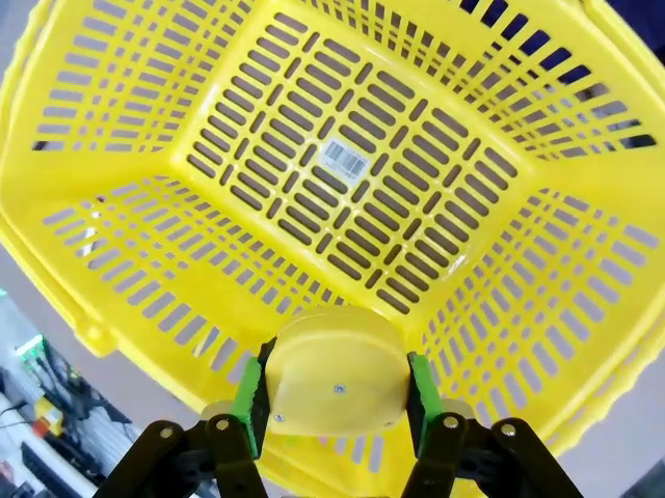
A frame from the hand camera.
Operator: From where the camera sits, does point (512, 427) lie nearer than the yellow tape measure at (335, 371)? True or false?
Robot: true
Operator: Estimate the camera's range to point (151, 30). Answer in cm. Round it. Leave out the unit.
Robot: 20
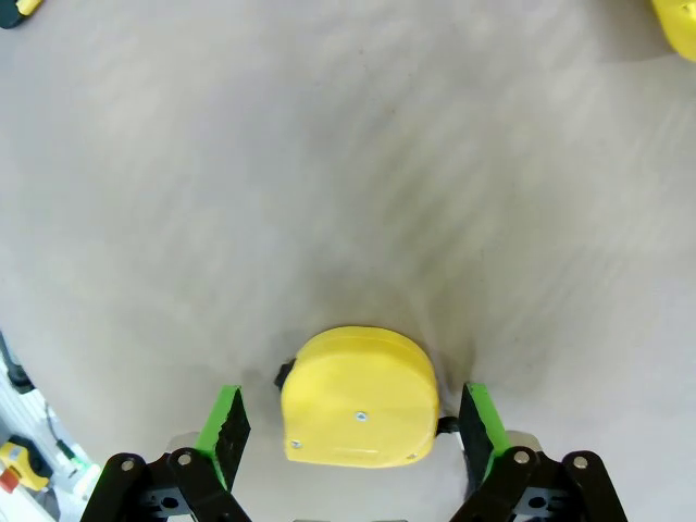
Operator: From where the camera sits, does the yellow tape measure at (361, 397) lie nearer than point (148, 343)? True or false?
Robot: true
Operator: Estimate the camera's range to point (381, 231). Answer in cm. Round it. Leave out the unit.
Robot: 13
